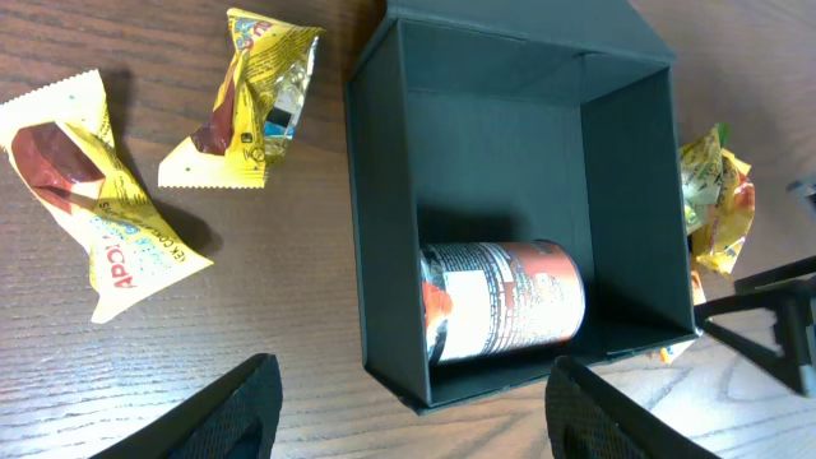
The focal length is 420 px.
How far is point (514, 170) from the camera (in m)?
0.307
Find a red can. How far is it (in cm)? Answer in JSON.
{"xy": [502, 288], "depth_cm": 21.5}
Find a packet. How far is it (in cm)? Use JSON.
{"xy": [55, 123], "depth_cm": 17.5}
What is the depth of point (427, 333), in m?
0.197
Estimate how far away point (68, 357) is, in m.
0.195
